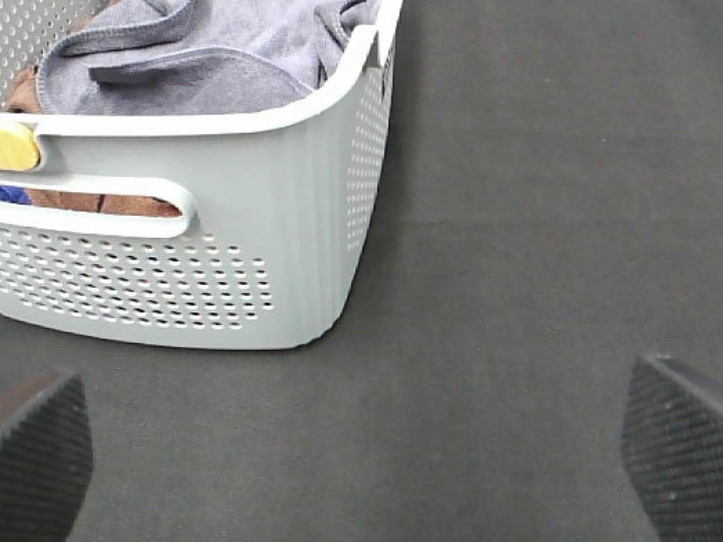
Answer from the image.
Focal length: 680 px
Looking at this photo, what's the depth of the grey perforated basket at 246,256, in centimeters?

33.0 centimeters

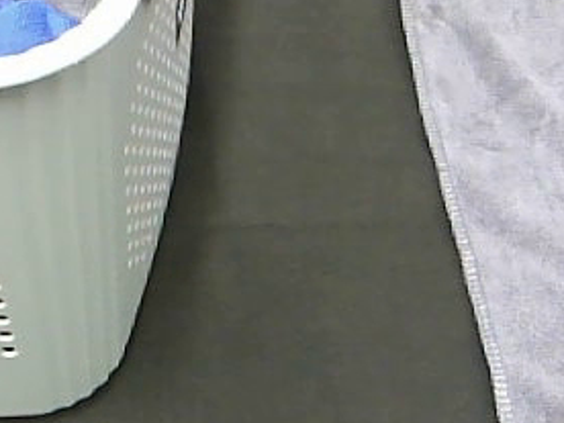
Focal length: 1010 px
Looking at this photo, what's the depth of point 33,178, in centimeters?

28.9 centimeters

